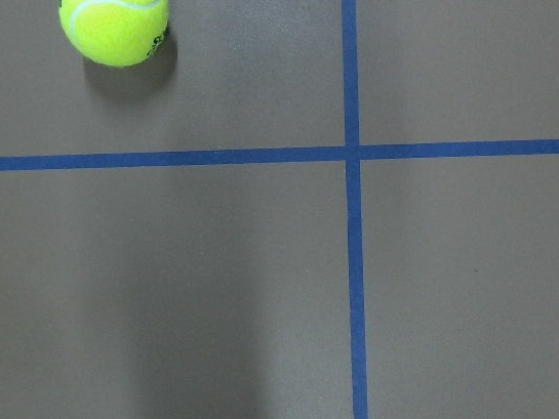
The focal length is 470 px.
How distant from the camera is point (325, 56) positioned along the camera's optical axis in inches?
13.15

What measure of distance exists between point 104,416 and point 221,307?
0.374ft

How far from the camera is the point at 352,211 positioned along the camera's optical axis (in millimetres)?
334

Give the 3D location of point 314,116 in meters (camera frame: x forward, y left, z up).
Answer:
(0.334, -0.025, 0.066)

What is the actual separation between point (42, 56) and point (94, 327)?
0.656ft

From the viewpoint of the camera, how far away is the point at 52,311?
337 millimetres

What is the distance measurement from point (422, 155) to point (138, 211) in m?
0.204

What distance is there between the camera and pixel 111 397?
337 mm

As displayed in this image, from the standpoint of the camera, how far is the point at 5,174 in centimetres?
33.7

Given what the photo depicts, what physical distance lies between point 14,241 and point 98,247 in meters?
0.062

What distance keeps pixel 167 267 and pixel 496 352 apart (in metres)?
0.236

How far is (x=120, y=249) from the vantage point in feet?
1.104

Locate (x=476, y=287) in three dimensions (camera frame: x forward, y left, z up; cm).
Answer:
(33.3, -13.6, -5.4)

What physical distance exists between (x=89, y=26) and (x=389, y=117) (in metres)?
0.204

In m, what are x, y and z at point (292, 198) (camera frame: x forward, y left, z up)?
(0.335, -0.009, 0.008)

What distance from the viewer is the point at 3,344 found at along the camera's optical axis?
33.8 cm

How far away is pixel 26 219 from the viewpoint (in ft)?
1.106

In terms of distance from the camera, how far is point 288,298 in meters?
0.335
